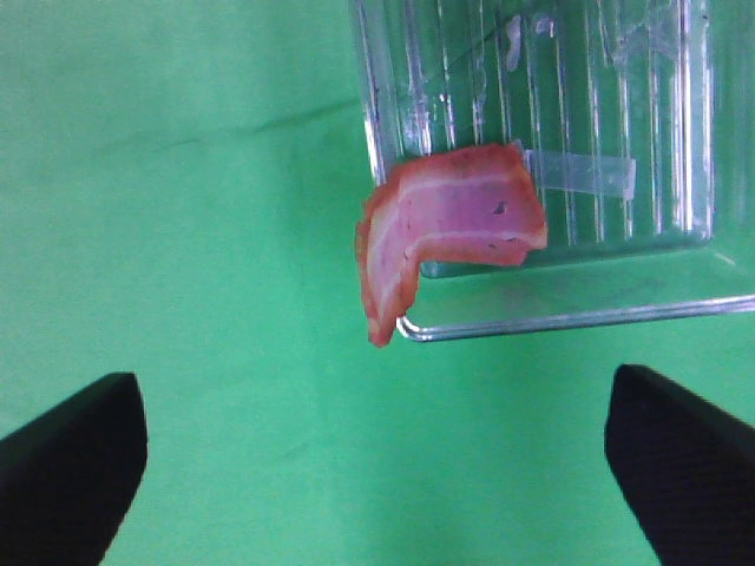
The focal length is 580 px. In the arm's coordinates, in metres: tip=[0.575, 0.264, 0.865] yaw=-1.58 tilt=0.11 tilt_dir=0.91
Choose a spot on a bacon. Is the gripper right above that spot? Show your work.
Bacon: pixel (463, 205)
Where the gripper would land: (385, 328)
Error right in the image ≈ 0.026 m
Error up in the image ≈ 0.017 m
Image right, in the arm's axes = (cos(yaw), sin(yaw)) = (cos(-1.58), sin(-1.58)) = (-0.009, -1.000)
Image up, in the arm's axes = (-sin(yaw), cos(yaw)) = (1.000, -0.009)
Move = error right · image right + error up · image up = 0.026 · (-0.009, -1.000) + 0.017 · (1.000, -0.009) = (0.017, -0.026) m
Target = tip + move = (0.575, 0.264) + (0.017, -0.026) = (0.592, 0.238) m
Length of the move = √(0.017² + (-0.026)²) = 0.031 m
Lined up (within 0.02 m)? 0.031 ≥ 0.02, so no
